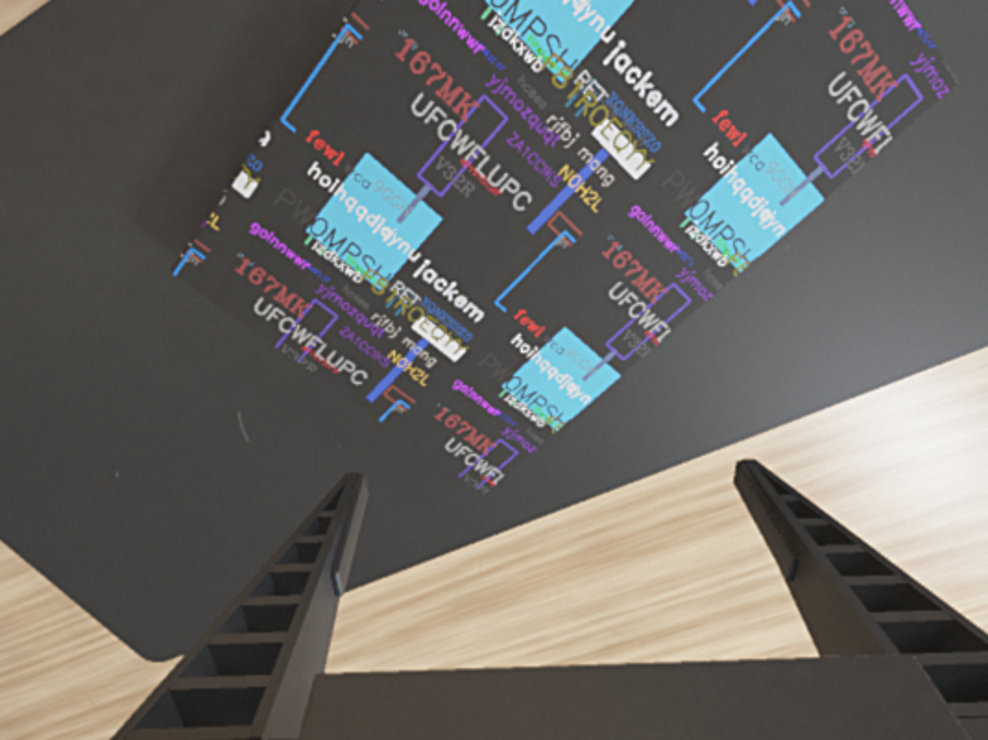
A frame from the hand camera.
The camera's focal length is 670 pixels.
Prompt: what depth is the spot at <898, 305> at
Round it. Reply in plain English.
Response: That's 25 centimetres.

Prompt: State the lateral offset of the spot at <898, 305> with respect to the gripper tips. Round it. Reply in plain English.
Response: Approximately 14 centimetres right.

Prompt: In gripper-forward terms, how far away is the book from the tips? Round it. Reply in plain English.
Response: That'd be 10 centimetres.

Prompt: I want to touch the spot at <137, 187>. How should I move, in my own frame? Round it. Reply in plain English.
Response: Go 13 centimetres left, 3 centimetres up and 12 centimetres forward.

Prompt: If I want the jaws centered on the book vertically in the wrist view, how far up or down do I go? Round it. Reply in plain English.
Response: Looks like 4 centimetres up.

